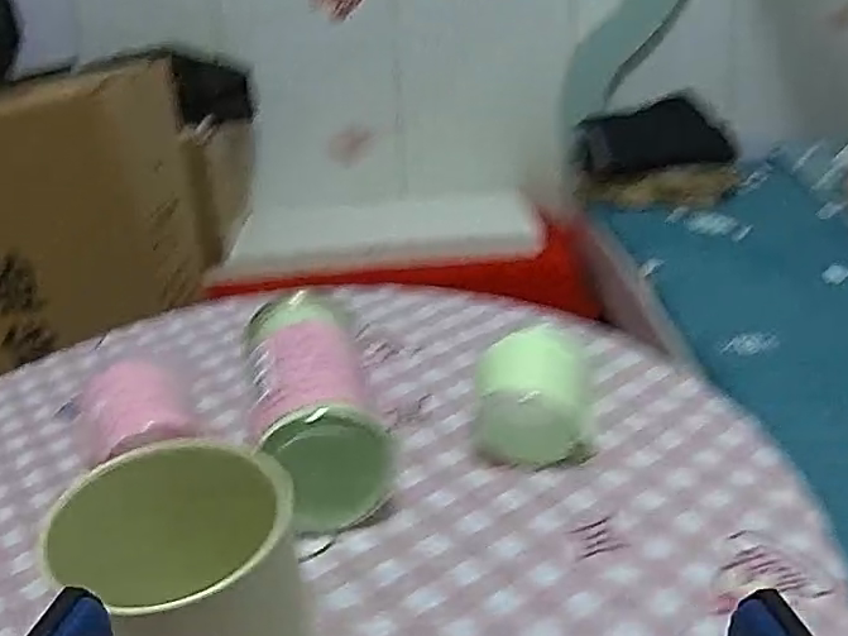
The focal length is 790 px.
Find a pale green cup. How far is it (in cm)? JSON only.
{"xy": [537, 416], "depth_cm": 37.5}
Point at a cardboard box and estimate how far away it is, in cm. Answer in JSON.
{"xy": [214, 148], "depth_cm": 144.1}
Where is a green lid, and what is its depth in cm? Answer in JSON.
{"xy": [334, 455], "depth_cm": 34.3}
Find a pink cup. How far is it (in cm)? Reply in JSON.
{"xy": [137, 405], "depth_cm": 37.0}
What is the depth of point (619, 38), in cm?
157.3
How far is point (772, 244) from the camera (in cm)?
133.3
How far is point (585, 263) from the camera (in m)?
1.578
